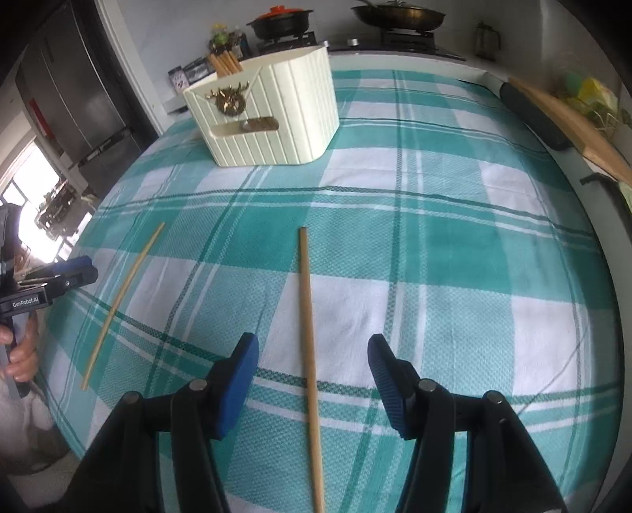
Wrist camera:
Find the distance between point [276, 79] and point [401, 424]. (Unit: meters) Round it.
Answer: 0.26 meters
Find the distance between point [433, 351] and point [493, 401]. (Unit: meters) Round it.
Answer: 0.08 meters
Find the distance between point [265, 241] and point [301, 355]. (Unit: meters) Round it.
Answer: 0.11 meters
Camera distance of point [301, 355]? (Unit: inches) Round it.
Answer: 6 inches
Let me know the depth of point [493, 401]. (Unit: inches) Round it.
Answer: 2 inches
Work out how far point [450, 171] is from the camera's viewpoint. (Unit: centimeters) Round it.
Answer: 22 centimeters
